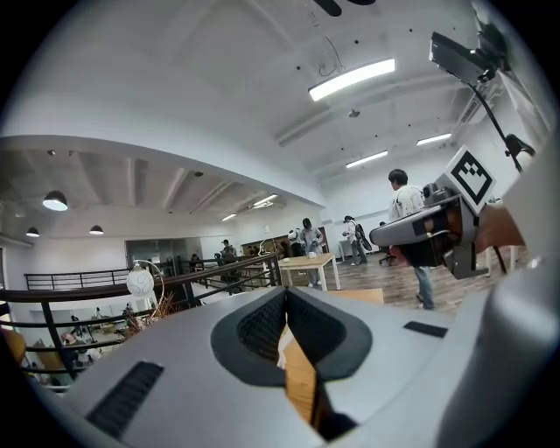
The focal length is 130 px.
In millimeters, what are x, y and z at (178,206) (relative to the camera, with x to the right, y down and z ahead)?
(-4802, -792, 5249)

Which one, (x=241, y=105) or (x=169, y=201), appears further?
(x=169, y=201)

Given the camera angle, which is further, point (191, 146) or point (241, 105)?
point (241, 105)

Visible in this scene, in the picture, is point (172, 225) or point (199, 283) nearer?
point (199, 283)

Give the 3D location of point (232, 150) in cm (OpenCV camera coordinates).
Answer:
(-72.2, -107.6, 171.6)

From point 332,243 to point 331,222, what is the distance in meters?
0.842

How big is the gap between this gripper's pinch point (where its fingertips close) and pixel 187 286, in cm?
128.2

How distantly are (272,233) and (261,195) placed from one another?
1.860 metres

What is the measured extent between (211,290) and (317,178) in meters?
5.307

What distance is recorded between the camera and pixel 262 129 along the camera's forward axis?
2511 mm

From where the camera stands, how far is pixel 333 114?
87.55 inches

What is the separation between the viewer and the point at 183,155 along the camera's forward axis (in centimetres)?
110.1

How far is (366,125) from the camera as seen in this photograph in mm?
2597

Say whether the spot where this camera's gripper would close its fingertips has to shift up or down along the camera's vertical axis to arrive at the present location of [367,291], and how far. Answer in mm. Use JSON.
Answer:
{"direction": "down", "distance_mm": 351}

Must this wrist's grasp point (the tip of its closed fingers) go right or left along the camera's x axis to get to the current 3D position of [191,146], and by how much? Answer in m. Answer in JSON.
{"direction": "left", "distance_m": 1.026}

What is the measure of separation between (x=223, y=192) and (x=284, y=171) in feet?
10.182

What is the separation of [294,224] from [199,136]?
4.893 m

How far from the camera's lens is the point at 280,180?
2632 mm

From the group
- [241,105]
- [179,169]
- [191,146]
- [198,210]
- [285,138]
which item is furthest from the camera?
[198,210]

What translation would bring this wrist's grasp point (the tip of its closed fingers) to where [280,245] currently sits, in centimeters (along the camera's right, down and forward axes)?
(-7.9, 90.4, 570.6)

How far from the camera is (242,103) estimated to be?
1.904m

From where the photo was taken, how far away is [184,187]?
13.315 feet

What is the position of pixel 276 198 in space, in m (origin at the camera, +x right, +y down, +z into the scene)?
(-0.223, -1.127, 5.719)

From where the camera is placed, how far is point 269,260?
2.017 metres

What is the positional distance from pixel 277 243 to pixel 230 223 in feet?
8.832

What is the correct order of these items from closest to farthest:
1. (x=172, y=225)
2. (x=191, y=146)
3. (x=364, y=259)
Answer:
(x=191, y=146) → (x=364, y=259) → (x=172, y=225)

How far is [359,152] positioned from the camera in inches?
144.39
